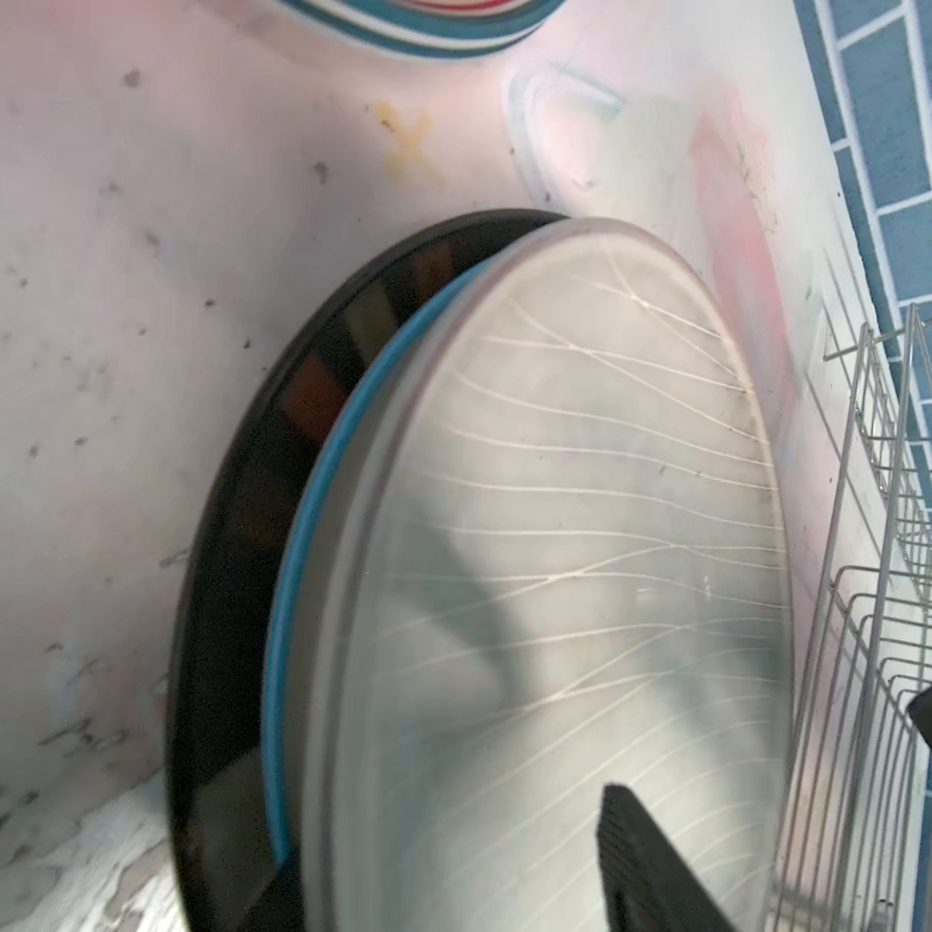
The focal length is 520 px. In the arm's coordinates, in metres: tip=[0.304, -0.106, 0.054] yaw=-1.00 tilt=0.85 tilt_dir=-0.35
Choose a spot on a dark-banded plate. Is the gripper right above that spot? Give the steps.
Dark-banded plate: at (234, 565)
Where the gripper would land: (346, 736)
Offset right in the picture ≈ -0.033 m
Offset up in the picture ≈ 0.043 m
Picture right, in the arm's axes = (cos(yaw), sin(yaw)) = (cos(-1.00), sin(-1.00)) = (0.540, -0.841)
Picture up, in the arm's axes = (-sin(yaw), cos(yaw)) = (0.841, 0.540)
Move = offset right × picture right + offset up × picture up = -0.033 × (0.540, -0.841) + 0.043 × (0.841, 0.540) = (0.018, 0.051) m
Target = tip + move = (0.304, -0.106) + (0.018, 0.051) = (0.322, -0.055) m
Distance to move = √(0.018² + 0.051²) = 0.054 m
Lined up (within 0.02 m)? 0.054 ≥ 0.02, so no
